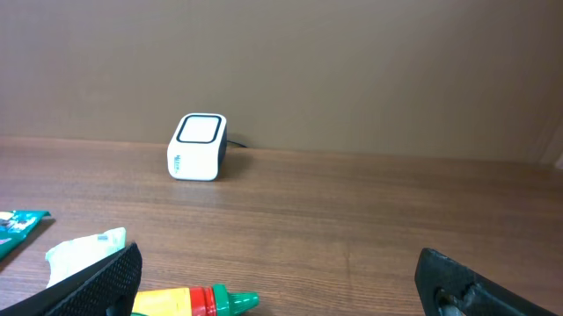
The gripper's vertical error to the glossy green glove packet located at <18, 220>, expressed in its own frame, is 158 millimeters down.
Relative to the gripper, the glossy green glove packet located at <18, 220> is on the left.
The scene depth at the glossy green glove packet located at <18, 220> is 369 millimeters.
